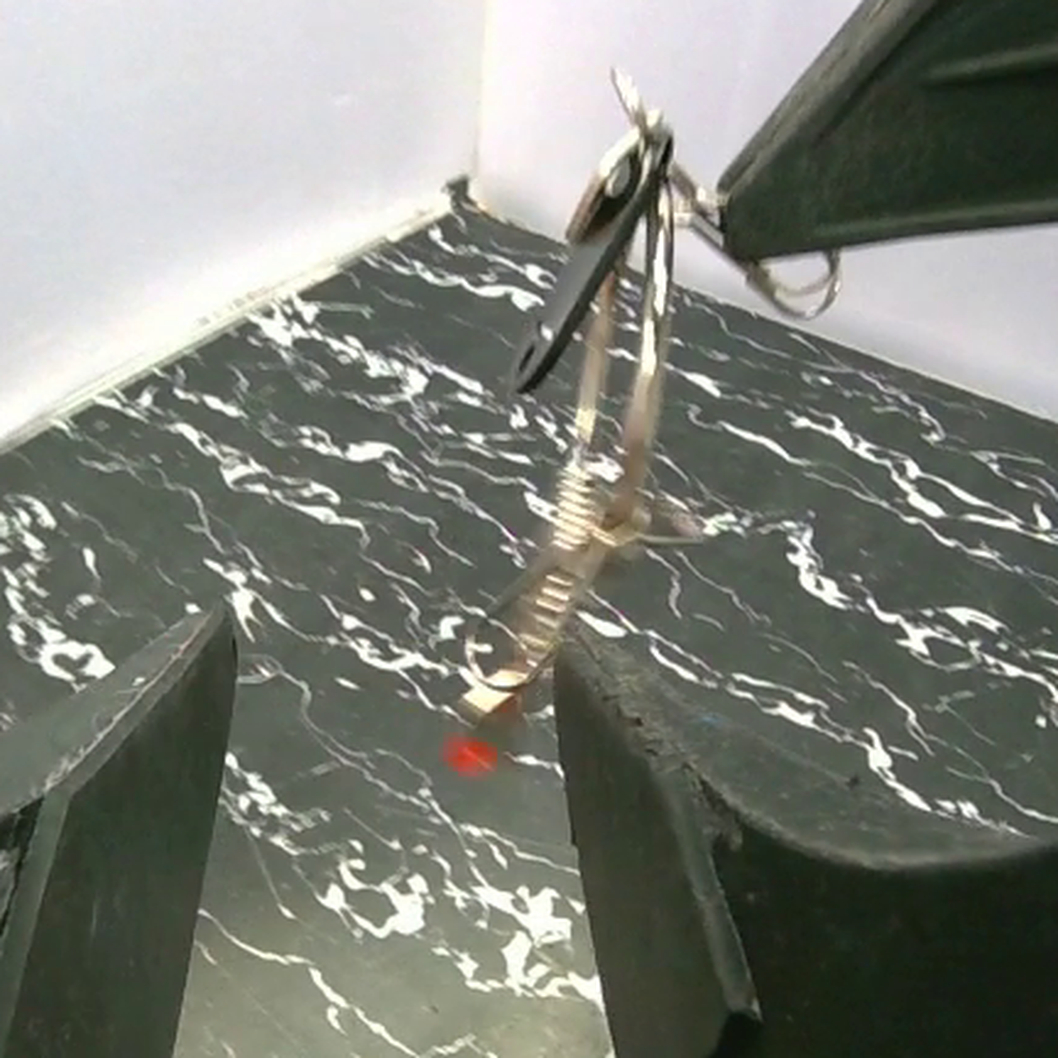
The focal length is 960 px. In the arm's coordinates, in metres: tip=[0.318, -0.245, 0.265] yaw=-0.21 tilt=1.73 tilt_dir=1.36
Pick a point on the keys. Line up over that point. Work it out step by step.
Keys: pixel (611, 206)
Where the gripper would land: below the image
Error right in the image ≈ 0.036 m
Error up in the image ≈ 0.057 m
Image right, in the arm's axes = (cos(yaw), sin(yaw)) = (cos(-0.21), sin(-0.21)) = (0.978, -0.208)
Image up, in the arm's axes = (-sin(yaw), cos(yaw)) = (0.208, 0.978)
Move = error right × image right + error up × image up = 0.036 × (0.978, -0.208) + 0.057 × (0.208, 0.978) = (0.047, 0.048) m
New position = tip + move = (0.318, -0.245) + (0.047, 0.048) = (0.365, -0.197) m
Length of the move = √(0.047² + 0.048²) = 0.067 m
Lined up before moving (within 0.02 m)? 0.067 ≥ 0.02, so no
